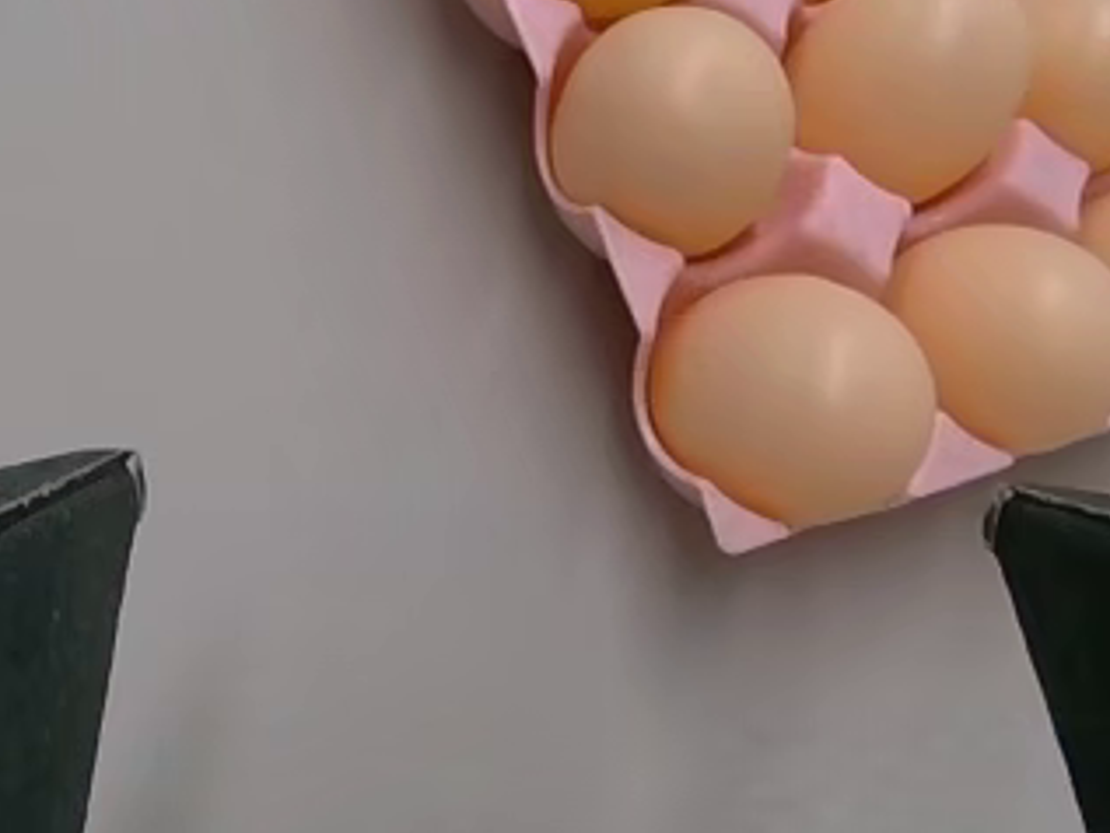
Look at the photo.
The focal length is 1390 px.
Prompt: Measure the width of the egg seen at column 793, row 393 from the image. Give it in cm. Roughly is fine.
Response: ~4 cm

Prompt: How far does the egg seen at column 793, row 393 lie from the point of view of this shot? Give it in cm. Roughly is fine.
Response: ~20 cm

